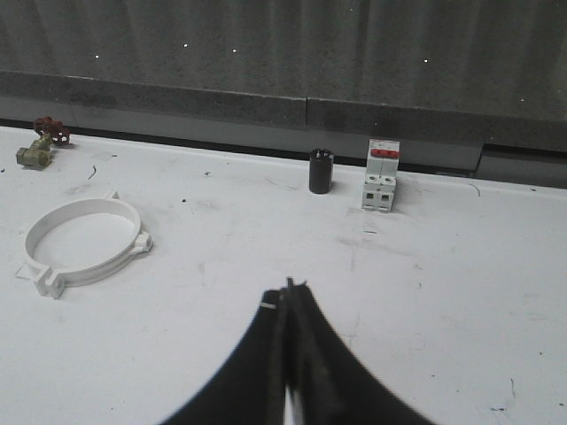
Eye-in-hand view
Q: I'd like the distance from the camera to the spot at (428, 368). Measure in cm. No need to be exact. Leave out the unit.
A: 37
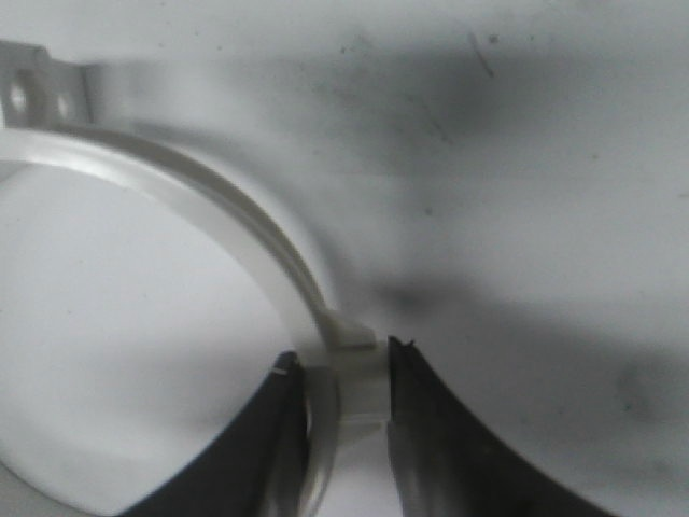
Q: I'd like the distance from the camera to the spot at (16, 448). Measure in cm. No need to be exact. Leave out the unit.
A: 15
